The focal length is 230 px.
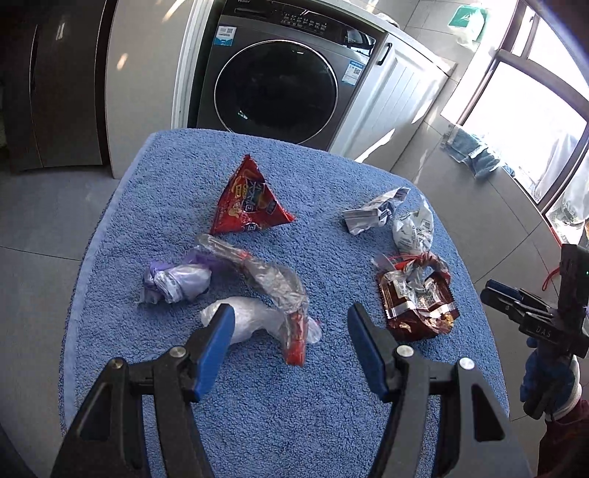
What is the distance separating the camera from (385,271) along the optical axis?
258 millimetres

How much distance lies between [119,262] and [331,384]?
0.220 metres

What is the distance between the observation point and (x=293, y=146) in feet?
1.285

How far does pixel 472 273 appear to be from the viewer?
66.5 centimetres

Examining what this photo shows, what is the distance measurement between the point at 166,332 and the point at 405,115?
120.7 cm

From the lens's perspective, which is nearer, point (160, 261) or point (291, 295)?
point (291, 295)

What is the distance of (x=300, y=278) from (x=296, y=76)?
80.4cm

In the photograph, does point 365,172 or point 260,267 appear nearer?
point 260,267

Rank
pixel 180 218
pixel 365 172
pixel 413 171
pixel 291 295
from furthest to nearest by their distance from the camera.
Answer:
pixel 413 171
pixel 365 172
pixel 180 218
pixel 291 295

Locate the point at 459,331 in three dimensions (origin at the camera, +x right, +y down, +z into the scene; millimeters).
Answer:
(250, 125, 250)

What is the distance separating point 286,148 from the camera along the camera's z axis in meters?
0.377

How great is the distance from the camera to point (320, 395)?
0.157 meters

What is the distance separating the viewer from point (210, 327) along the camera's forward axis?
91 millimetres

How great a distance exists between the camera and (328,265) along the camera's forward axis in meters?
0.248

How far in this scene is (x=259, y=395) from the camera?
14.5cm

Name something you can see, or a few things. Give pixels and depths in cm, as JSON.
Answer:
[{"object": "white plastic wad", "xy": [254, 320], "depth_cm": 15.4}]

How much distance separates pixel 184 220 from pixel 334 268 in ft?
0.565

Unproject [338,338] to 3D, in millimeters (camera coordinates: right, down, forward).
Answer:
(43, 83, 194)
